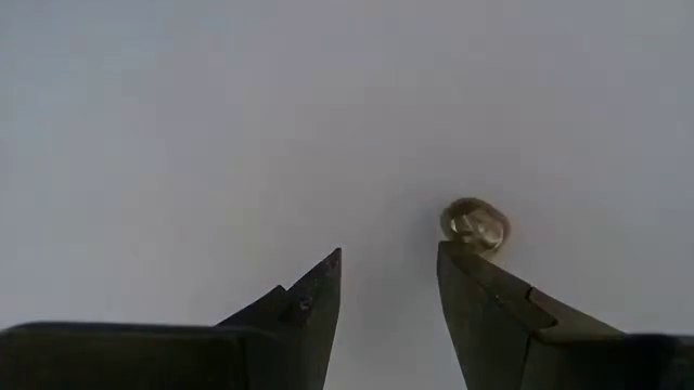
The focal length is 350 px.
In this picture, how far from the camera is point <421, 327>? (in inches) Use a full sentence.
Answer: In this image, the depth of point <421, 327> is roughly 4.8 in.
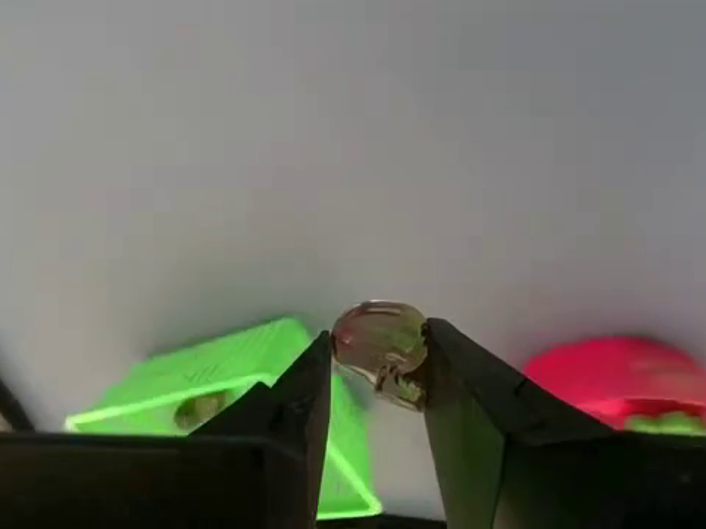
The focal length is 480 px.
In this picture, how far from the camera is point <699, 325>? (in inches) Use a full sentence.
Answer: In this image, the depth of point <699, 325> is roughly 8.6 in.
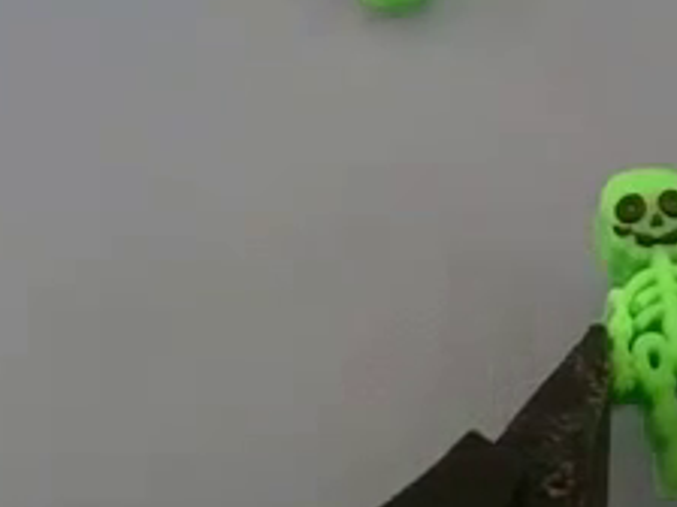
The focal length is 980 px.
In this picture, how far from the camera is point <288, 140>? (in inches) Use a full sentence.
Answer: In this image, the depth of point <288, 140> is roughly 5.6 in.
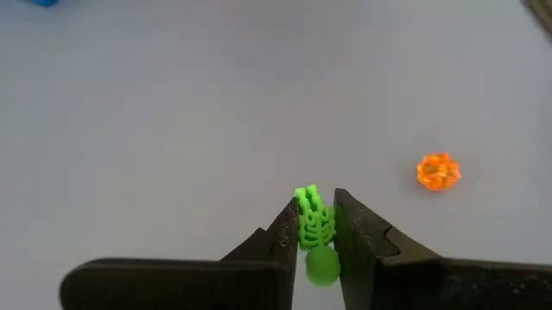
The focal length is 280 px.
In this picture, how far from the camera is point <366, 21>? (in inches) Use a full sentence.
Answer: In this image, the depth of point <366, 21> is roughly 9.7 in.
